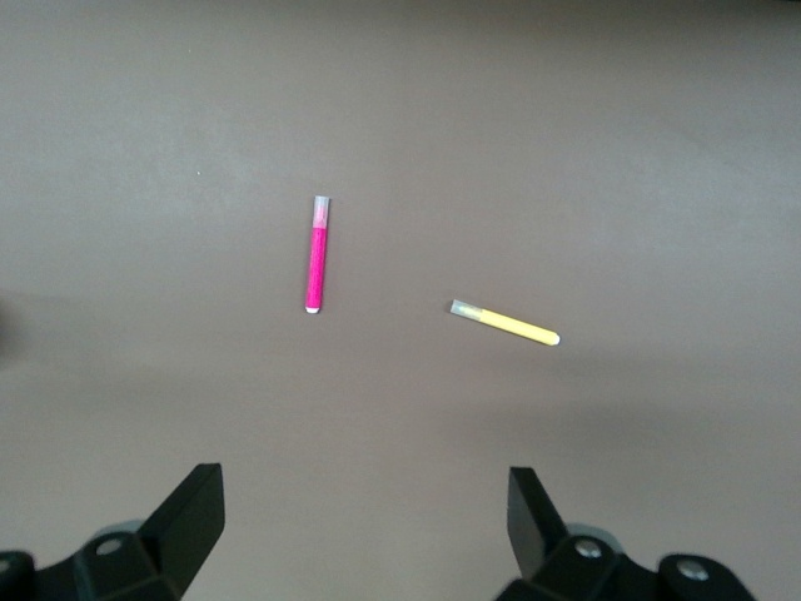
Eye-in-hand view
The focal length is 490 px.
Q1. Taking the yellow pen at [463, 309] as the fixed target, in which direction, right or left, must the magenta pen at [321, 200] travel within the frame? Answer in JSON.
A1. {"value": "right"}

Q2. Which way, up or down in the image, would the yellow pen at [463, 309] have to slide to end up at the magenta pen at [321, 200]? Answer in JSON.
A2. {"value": "up"}

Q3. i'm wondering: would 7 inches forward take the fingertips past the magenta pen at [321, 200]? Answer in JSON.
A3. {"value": false}

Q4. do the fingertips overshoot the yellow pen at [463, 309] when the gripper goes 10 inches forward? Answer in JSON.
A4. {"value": false}

